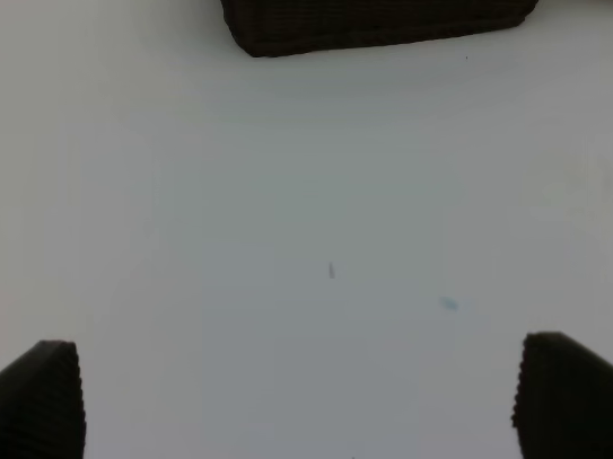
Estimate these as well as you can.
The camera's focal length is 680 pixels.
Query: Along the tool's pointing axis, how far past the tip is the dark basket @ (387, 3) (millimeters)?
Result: about 342 mm
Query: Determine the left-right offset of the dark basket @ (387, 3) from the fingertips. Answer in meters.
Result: right: 0.066 m
